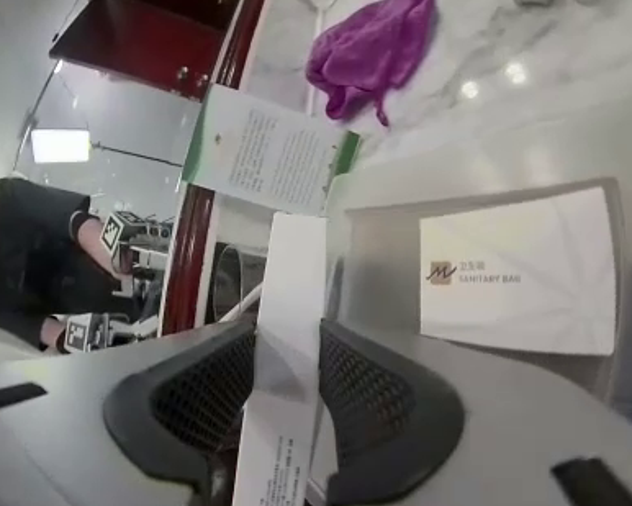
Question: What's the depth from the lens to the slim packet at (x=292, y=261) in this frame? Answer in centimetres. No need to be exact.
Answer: about 12 cm

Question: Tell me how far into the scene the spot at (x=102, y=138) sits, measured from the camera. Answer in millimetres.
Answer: about 1340 mm

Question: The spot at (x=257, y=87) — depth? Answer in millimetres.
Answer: about 252 mm

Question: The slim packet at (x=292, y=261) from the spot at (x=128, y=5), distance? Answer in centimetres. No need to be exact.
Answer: about 221 cm

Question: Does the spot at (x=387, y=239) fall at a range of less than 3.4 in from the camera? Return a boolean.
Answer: false

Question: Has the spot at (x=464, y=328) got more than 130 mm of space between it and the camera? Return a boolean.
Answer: false

